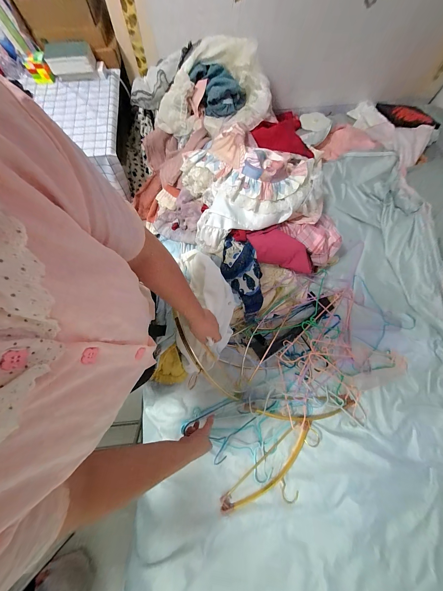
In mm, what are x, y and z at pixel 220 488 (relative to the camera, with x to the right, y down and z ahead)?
(-4, 575, 651)

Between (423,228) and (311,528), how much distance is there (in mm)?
1052

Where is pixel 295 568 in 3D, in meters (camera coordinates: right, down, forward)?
(0.204, 0.750, 0.600)

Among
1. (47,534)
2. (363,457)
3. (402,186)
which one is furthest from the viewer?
(402,186)

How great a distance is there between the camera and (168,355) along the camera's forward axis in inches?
27.39

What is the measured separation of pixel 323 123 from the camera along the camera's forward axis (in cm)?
104.1

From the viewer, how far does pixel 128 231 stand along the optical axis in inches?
11.61

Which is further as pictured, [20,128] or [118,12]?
[118,12]

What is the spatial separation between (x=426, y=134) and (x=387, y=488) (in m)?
1.374

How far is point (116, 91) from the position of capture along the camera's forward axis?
2.638ft

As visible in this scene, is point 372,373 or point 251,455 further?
point 372,373

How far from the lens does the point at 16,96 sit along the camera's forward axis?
0.501ft

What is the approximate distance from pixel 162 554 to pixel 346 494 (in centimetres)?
54.5

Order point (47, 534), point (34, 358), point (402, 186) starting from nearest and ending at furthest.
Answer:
point (34, 358) → point (47, 534) → point (402, 186)

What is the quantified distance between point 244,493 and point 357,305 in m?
0.716

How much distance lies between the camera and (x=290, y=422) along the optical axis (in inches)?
26.79

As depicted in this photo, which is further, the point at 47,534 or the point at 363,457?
the point at 363,457

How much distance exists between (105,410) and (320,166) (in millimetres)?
1153

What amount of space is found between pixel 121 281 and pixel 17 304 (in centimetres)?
11.8

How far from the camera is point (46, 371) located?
0.187m

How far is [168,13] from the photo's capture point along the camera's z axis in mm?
814

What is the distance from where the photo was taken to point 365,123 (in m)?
1.025

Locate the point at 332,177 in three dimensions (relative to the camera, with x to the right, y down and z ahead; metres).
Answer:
(0.509, -0.541, 1.004)
